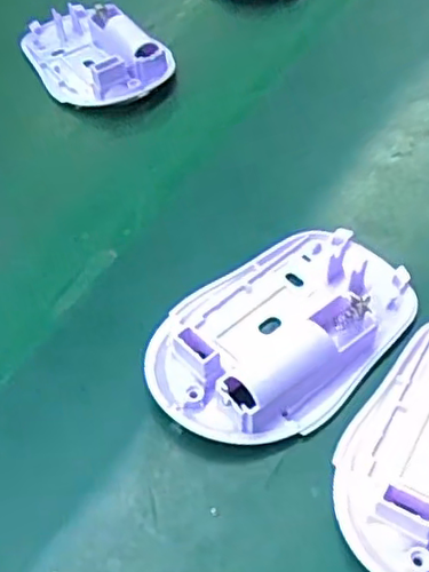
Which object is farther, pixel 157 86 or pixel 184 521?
pixel 157 86

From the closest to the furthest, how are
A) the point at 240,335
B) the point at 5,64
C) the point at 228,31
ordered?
the point at 240,335, the point at 228,31, the point at 5,64

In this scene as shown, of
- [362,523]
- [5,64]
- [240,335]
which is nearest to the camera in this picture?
[362,523]

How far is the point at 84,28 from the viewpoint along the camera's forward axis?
38.7 cm

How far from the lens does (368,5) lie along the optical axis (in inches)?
15.12

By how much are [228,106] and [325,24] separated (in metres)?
0.078

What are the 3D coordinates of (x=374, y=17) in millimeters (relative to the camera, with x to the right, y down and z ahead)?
(80, -134, 378)

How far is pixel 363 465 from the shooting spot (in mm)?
215

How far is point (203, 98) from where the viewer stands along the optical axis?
0.347 meters

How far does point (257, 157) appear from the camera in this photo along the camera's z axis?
0.329 meters

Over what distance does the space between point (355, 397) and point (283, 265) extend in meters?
0.058

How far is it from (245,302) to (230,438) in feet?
0.179

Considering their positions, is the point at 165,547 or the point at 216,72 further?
the point at 216,72

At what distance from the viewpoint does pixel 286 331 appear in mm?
248

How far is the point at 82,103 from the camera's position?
0.348 metres

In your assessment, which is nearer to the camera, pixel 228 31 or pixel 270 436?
pixel 270 436

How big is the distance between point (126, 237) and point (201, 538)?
0.436 feet

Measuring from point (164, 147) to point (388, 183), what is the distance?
0.101 meters

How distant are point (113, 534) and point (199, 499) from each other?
2.7 cm

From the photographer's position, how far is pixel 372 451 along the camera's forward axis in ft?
0.713

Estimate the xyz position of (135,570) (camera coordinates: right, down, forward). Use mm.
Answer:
(-22, 79, 199)

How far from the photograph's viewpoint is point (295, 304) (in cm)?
25.5

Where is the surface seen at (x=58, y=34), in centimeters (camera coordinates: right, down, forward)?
(-8.1, -13.0, 38.0)
